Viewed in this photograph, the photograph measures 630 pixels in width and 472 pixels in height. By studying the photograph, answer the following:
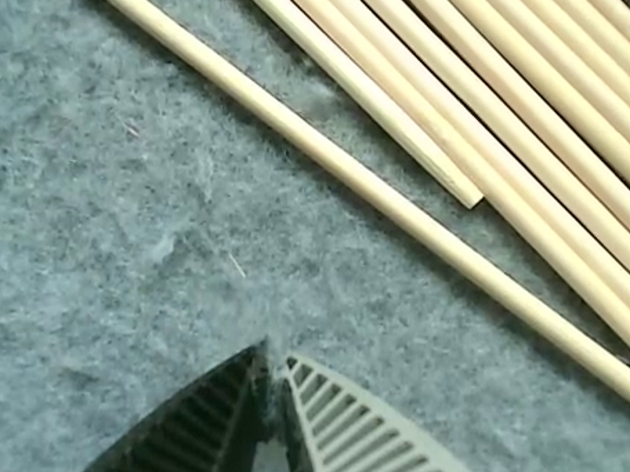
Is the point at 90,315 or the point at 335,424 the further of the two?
the point at 90,315

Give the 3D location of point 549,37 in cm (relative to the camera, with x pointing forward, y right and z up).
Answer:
(14.1, 5.2, 4.4)

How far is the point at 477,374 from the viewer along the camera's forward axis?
132 millimetres

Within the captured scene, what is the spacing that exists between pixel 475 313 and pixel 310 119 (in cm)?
5.6

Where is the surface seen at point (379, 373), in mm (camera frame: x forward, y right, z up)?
(132, 14, -29)

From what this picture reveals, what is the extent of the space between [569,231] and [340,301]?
0.05m

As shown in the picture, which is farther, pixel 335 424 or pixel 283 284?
pixel 283 284

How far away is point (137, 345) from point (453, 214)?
0.245 feet

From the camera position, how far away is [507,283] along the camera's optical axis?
0.13 meters

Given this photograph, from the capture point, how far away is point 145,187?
5.46 inches

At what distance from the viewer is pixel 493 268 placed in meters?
0.13

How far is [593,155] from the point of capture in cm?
13.7

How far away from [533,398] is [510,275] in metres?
0.03

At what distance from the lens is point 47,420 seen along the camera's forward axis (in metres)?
0.13

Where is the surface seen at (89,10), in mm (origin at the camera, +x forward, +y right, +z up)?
(145, -52, 52)

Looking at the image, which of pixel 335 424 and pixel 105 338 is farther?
pixel 105 338

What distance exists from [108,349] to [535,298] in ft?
0.30

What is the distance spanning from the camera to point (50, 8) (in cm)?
14.6

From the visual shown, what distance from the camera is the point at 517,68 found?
143 mm

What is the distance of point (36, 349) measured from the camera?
5.25 inches

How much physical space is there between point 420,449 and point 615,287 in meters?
0.06
